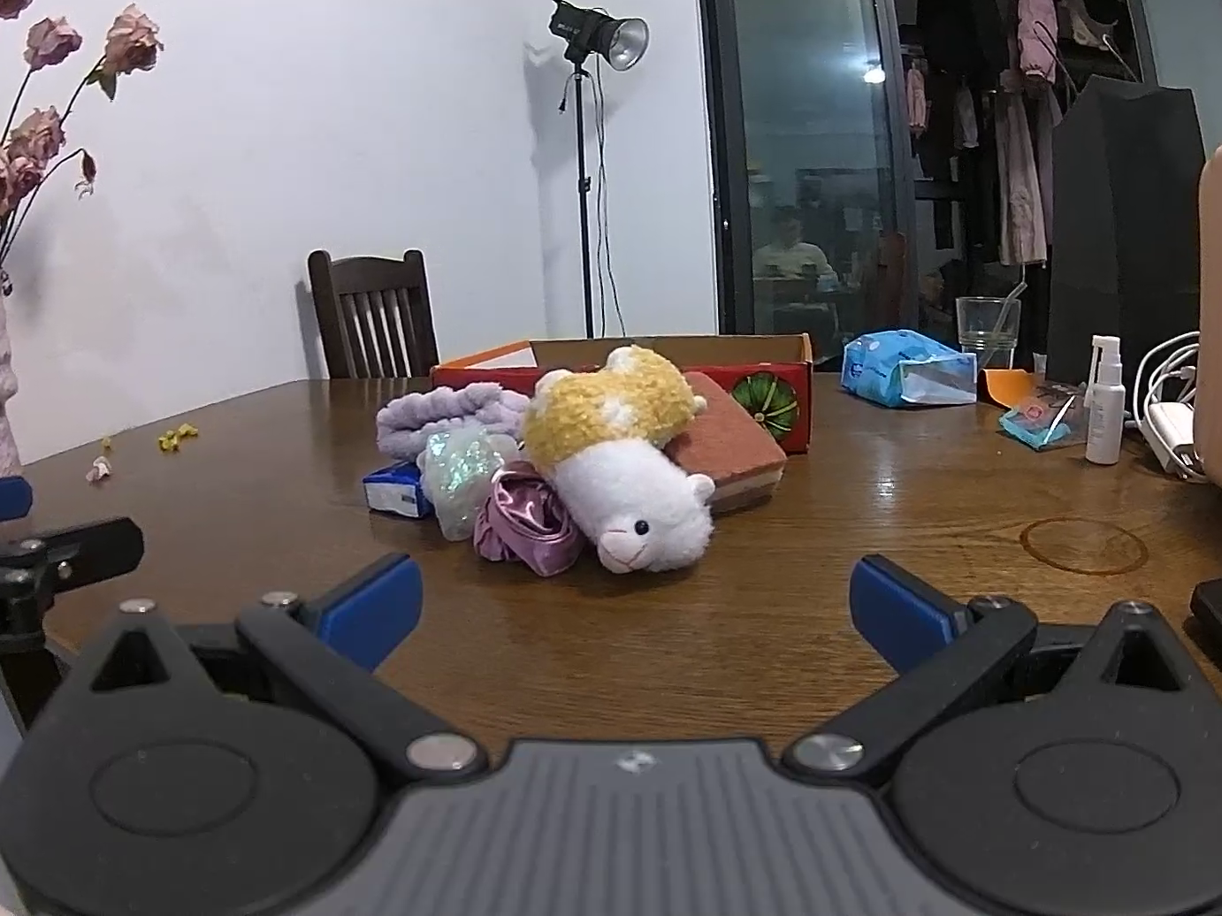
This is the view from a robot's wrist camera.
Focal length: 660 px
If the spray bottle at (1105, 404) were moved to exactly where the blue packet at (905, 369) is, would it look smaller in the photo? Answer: yes
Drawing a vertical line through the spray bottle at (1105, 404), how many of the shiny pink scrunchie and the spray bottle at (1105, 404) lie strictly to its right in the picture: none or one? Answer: none
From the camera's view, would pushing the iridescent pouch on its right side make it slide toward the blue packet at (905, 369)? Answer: no
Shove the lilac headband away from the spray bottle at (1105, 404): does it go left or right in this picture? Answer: left
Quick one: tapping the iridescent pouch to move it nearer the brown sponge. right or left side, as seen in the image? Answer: left
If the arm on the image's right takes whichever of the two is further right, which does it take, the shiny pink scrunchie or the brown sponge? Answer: the brown sponge
